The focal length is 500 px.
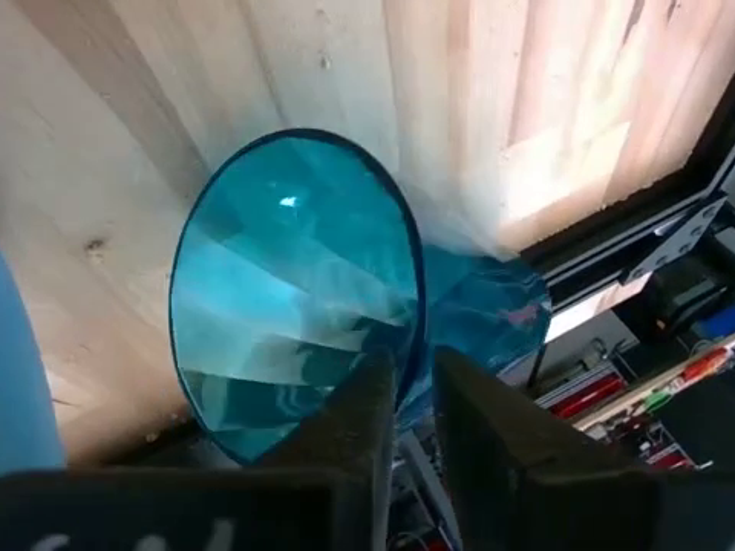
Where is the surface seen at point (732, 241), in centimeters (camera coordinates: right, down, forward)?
(163.9, -15.5, 220.8)

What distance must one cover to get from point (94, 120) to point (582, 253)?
0.25m

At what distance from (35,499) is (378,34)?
0.463 feet

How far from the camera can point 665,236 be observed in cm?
31.7

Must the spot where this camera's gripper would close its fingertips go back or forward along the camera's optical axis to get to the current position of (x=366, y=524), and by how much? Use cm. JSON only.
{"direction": "back", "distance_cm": 5.1}

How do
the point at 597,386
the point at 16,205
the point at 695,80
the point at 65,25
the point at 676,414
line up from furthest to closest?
1. the point at 597,386
2. the point at 676,414
3. the point at 695,80
4. the point at 16,205
5. the point at 65,25

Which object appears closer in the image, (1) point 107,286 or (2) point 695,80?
(1) point 107,286

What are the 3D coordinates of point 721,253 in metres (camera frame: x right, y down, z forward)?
(1.589, -0.100, 2.206)

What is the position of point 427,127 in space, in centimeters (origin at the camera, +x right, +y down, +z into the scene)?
(2.2, -5.4, 18.1)

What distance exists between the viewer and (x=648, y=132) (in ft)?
0.83

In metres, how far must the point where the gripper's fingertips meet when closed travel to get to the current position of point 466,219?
0.14

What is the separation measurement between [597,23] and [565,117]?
4.0cm

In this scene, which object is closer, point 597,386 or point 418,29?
point 418,29

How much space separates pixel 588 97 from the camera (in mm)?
209

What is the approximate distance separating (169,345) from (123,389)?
3.3 cm

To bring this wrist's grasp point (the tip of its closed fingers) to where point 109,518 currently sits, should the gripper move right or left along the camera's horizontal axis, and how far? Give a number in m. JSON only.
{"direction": "left", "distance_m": 0.029}

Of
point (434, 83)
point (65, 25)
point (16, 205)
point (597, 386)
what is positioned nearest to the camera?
point (65, 25)

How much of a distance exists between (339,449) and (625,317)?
2.81m

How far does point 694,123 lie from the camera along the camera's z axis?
26.6 cm

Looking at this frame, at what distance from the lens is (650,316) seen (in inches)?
91.75

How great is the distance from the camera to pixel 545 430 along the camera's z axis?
67 millimetres

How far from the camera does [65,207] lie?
5.51 inches

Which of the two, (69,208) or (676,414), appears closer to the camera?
(69,208)

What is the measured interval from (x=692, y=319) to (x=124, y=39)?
271.2 cm

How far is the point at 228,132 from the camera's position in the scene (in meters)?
0.15

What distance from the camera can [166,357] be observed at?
213 millimetres

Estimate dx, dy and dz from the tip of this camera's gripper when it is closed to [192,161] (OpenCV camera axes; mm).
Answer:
(-63, -53, 39)
